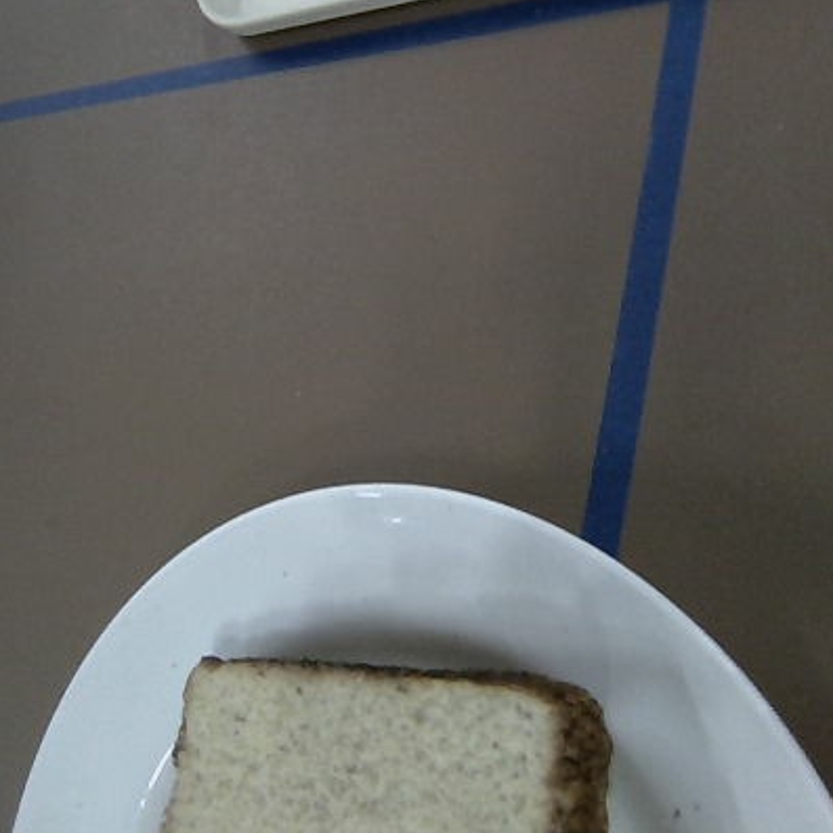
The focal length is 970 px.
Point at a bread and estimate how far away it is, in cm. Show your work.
Position in the image: (387, 785)
Edge pixels: (177, 780), (605, 780)
Size in pixels = 605 - 177 = 428 px
True size ≈ 10.2 cm
Distance = focal length · true size / size in pixels = 970 · 10.2 / 428 = 23.1 cm
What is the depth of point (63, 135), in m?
0.427
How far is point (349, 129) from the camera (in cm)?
33.1
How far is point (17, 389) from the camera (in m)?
0.394
